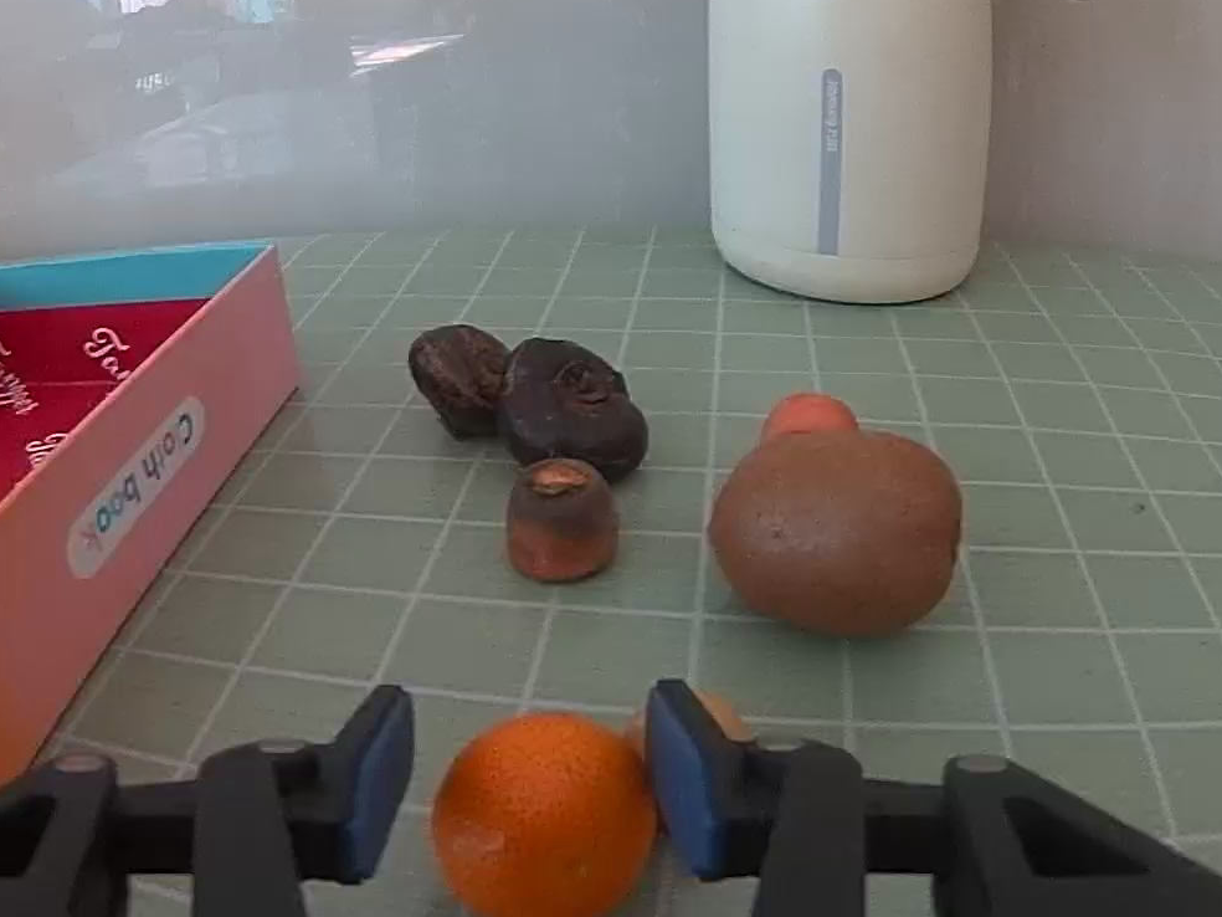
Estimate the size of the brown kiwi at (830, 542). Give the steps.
Actual span ≈ 5.1 cm
Opposite edges: (788, 625), (889, 431)
Apparent span = √((889 − 788)² + (625 − 431)²) = 219 px
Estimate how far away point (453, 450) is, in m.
0.303
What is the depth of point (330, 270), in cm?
45.7
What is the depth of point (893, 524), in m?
0.191
